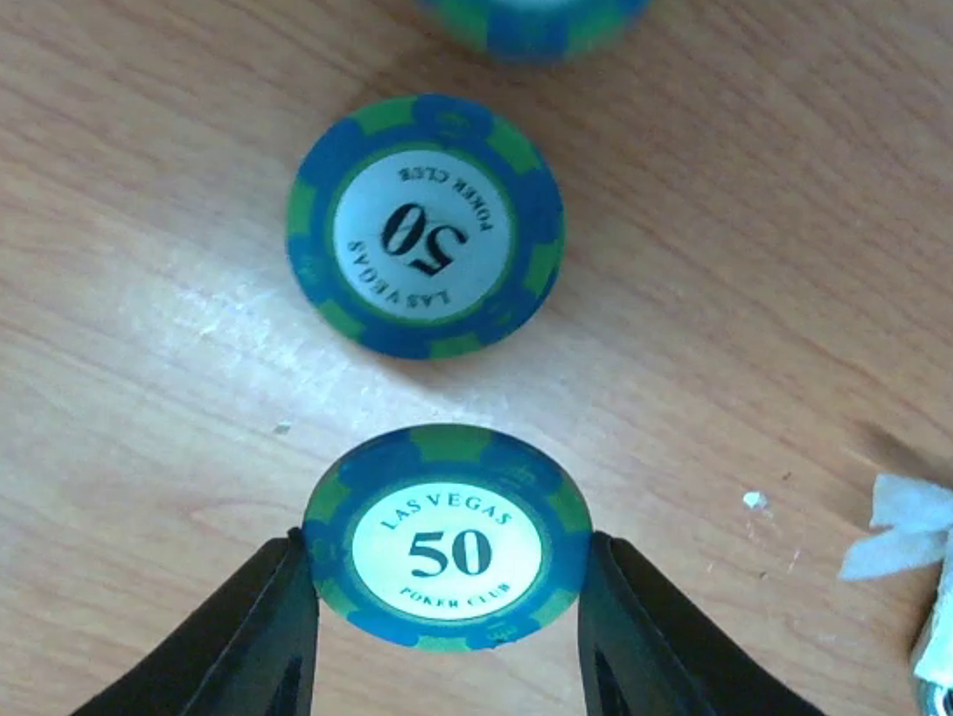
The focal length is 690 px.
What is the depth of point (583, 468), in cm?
13.4
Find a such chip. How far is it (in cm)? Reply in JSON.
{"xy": [445, 530], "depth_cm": 8.6}
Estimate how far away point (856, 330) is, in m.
0.122
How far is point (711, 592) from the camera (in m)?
0.149
